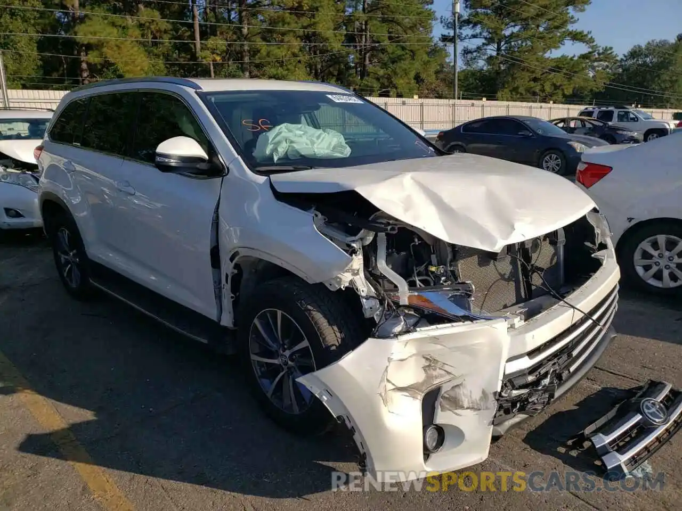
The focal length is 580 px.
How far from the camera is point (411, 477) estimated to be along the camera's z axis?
8.07 feet

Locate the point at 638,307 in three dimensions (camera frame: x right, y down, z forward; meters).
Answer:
(2.64, 0.46, 5.11)

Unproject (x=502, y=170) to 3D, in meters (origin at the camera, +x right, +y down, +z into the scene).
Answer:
(0.97, -0.51, 3.45)

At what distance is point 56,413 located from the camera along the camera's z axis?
359cm

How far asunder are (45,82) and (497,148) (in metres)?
33.8

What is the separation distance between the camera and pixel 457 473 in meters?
2.91

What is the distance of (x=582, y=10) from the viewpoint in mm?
59156

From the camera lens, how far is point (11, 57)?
118 ft

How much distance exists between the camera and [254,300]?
310 cm

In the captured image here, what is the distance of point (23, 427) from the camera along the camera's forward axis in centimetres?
344

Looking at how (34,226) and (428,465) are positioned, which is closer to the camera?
(428,465)

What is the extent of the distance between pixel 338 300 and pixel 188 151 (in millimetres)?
1304

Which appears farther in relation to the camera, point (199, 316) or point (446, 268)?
point (199, 316)

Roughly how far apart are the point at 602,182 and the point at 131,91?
4.24 metres

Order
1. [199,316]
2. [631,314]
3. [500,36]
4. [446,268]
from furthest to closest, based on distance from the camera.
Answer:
[500,36] → [631,314] → [199,316] → [446,268]

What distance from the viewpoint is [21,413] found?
11.8ft

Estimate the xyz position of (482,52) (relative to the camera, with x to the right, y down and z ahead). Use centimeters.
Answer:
(1446, -2072, 5884)

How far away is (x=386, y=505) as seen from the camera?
2.71 metres

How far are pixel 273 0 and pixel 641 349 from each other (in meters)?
40.1

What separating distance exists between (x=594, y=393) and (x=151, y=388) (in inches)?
113

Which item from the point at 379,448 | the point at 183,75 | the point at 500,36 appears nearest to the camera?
the point at 379,448

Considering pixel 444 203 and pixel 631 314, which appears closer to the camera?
pixel 444 203

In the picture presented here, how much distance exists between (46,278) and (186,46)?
36.7 m
